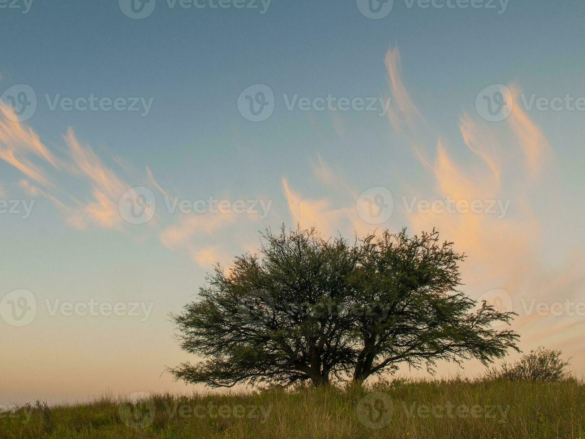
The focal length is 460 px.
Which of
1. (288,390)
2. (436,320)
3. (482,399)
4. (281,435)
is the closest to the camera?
(281,435)

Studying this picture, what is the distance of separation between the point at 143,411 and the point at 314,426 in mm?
7276

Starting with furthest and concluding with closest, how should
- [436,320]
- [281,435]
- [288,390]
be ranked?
[436,320] > [288,390] > [281,435]

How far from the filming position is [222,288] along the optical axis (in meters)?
25.1

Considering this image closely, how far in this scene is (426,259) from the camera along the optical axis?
80.6ft

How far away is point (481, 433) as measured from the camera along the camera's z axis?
29.0 feet

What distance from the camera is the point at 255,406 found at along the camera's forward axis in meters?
13.6

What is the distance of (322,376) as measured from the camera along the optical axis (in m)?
23.9

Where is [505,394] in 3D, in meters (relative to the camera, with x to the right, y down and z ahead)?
(5.90, 4.86, 12.74)

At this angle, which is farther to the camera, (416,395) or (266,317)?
(266,317)

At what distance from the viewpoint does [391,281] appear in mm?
22921

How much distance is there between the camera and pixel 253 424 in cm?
1117

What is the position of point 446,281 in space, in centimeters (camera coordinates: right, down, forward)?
(824, 332, 2452)

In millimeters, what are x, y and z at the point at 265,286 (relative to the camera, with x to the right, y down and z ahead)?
(-1400, 3538, 23795)

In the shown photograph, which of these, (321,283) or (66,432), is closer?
(66,432)

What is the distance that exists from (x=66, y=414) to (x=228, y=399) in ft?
16.6

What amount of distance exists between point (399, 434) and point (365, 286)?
1360 centimetres

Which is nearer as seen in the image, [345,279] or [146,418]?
[146,418]

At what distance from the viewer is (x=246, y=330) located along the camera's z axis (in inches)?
954

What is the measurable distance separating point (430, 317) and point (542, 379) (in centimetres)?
622

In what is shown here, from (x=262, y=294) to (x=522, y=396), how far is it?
13.9 metres

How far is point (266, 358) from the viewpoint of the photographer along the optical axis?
23.3m

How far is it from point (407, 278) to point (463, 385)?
7.92 meters
